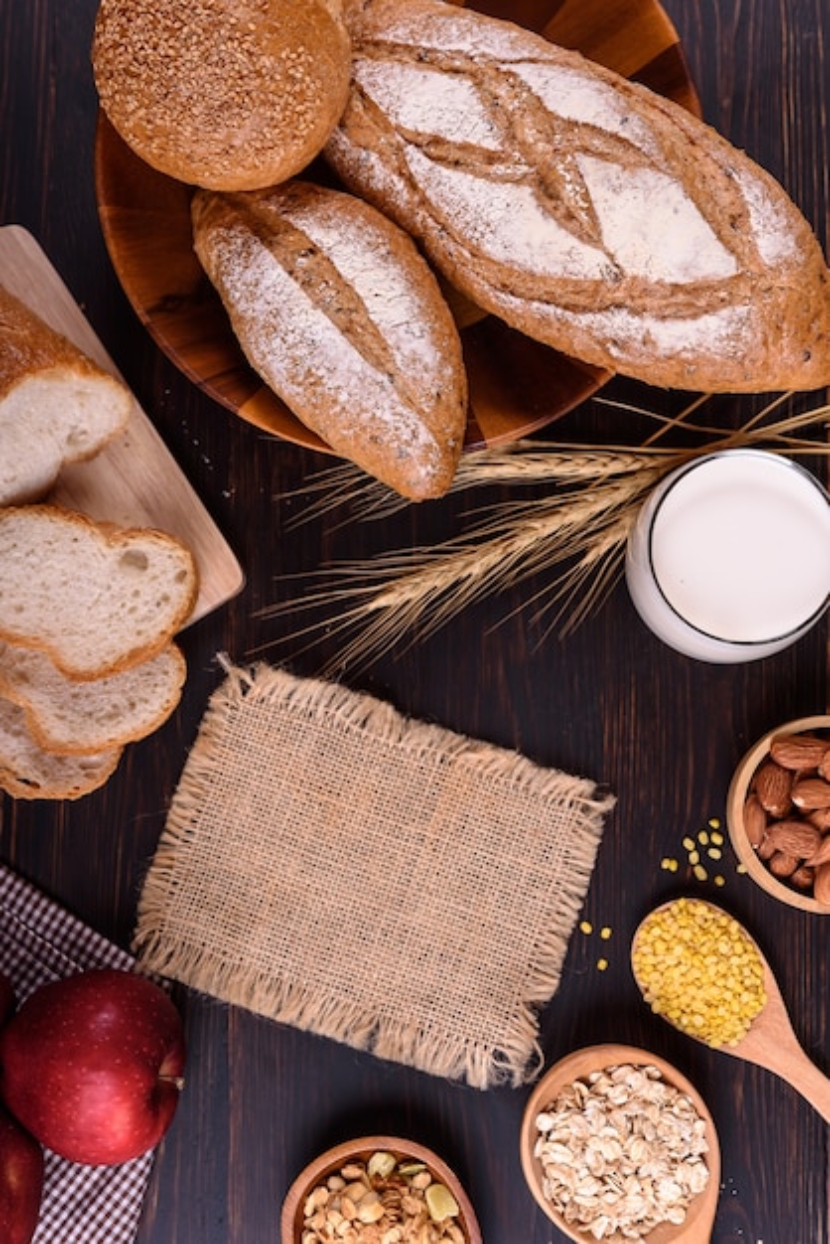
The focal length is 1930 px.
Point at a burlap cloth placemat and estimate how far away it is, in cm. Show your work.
Position in the image: (370, 875)
Edge pixels: (175, 799), (564, 950)
Apparent size = √((564 - 175)² + (950 - 799)²) = 417 px
Real size ≈ 18.1 cm
Depth = focal length × real size / apparent size = 1930 × 18.1 / 417 = 83.8 cm
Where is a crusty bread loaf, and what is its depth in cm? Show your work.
Position in the image: (344, 324)
Edge pixels: (245, 197), (451, 479)
Apparent size = √((451 - 245)² + (479 - 197)²) = 349 px
Real size ≈ 13.0 cm
Depth = focal length × real size / apparent size = 1930 × 13.0 / 349 = 71.9 cm
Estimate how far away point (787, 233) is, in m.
0.714
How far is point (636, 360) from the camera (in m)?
0.725
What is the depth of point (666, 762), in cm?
83.9
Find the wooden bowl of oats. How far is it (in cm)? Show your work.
Position in the image: (622, 1149)
Edge pixels: (547, 1072), (709, 1239)
Apparent size = √((709 - 547)² + (1239 - 1072)²) = 233 px
Real size ≈ 9.8 cm
Depth = focal length × real size / apparent size = 1930 × 9.8 / 233 = 81.2 cm
